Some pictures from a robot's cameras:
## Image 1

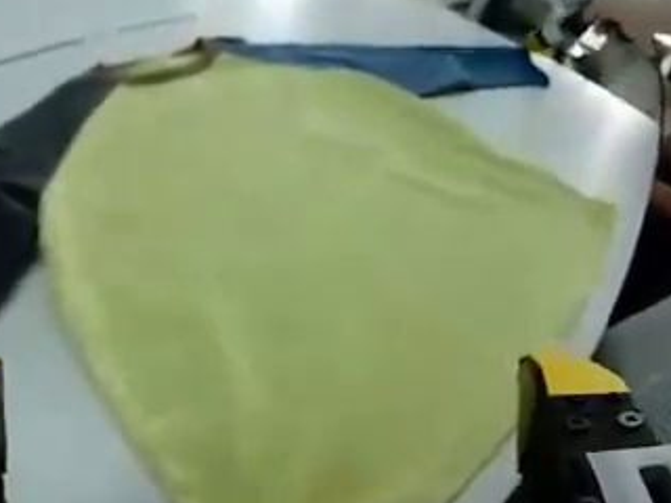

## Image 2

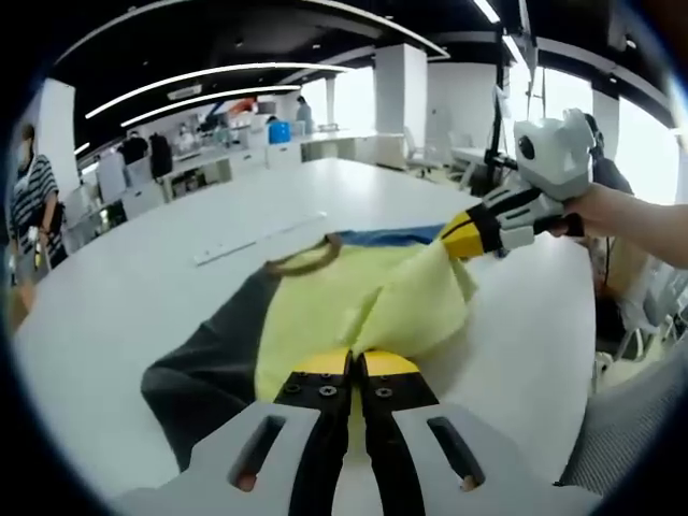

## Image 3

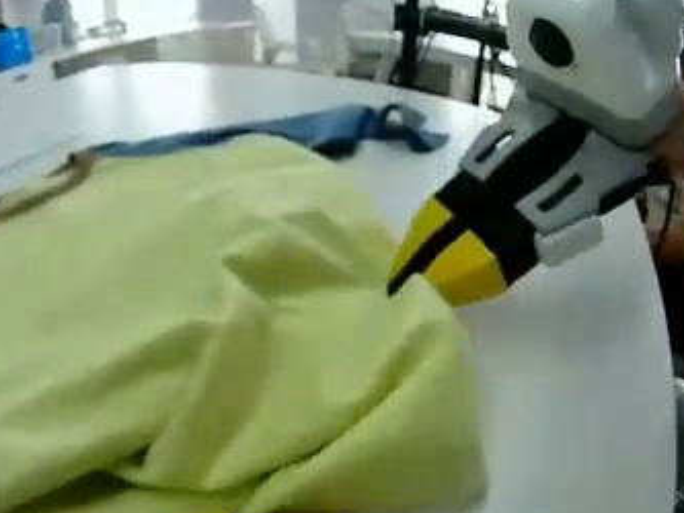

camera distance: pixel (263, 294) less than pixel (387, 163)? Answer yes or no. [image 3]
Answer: Yes.
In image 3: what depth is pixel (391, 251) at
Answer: 222mm.
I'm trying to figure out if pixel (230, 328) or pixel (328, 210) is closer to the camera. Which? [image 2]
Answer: Pixel (230, 328).
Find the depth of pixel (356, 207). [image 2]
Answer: 533mm.
